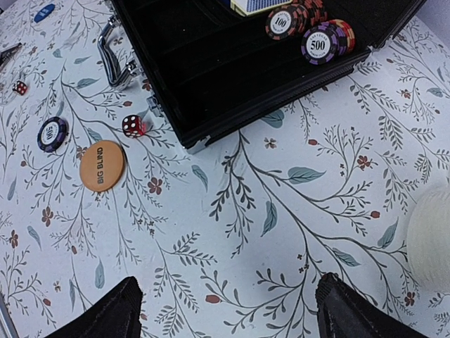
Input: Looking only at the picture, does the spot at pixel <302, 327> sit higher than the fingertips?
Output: No
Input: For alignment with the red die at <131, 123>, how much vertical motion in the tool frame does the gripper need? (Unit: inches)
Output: Up by 1.5 inches
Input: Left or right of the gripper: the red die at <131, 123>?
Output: Left
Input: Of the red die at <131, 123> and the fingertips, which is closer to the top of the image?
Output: The red die at <131, 123>
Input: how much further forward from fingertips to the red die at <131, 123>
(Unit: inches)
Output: About 5.1 inches
